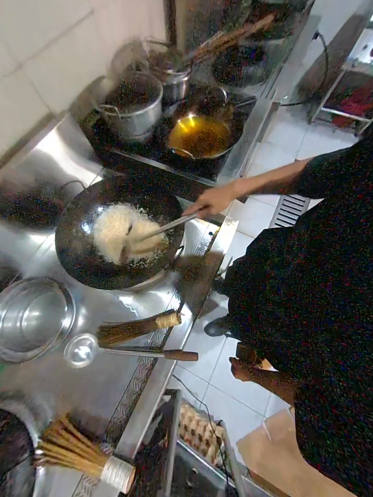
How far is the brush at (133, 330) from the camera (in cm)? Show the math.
Opposite edges: (96, 337), (181, 318)
Actual size across the view ≈ 33.4 cm
Apparent size = √((181 - 96)² + (337 - 318)²) = 87 px
Focal length ≈ 180 px
Depth = focal length · actual size / apparent size = 180 · 33.4 / 87 = 69.1 cm
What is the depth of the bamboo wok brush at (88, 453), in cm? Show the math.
Opposite edges: (38, 441), (135, 472)
Actual size across the view ≈ 30.5 cm
Apparent size = √((135 - 38)² + (472 - 441)²) = 102 px
Depth = focal length · actual size / apparent size = 180 · 30.5 / 102 = 53.8 cm
